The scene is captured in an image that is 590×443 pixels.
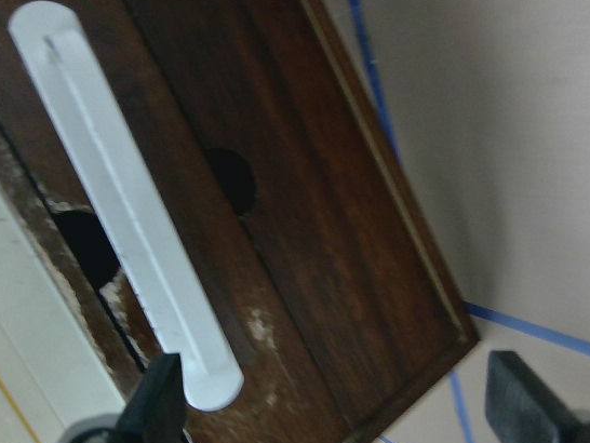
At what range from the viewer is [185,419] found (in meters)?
0.145

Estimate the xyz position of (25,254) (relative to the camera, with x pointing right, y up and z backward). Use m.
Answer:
(-0.121, -0.015, -0.227)

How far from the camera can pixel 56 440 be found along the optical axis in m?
0.225

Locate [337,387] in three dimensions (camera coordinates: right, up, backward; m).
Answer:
(0.024, -0.095, -0.286)

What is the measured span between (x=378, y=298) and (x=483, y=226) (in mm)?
74

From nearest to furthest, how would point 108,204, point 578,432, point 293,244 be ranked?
point 578,432, point 108,204, point 293,244

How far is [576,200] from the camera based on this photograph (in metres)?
0.239

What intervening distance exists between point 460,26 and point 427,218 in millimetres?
123

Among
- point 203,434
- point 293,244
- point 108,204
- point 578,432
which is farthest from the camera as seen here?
point 293,244

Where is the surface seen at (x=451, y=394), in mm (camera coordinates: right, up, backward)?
(125, -139, -402)

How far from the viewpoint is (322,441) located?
0.279 m

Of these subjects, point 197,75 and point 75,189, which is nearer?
point 75,189

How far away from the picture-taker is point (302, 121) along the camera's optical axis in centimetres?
29.0

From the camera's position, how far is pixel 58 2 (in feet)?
0.780

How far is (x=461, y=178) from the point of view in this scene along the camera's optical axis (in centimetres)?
28.8

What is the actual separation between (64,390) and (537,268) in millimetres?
247

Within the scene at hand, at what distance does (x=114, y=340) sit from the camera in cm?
23.3

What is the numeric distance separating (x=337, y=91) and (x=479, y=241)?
123mm

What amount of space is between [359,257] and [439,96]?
0.330 feet

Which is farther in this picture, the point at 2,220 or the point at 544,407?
the point at 2,220

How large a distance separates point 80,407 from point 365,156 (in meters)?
0.204

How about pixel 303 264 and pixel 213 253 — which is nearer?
pixel 213 253

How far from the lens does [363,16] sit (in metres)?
0.286
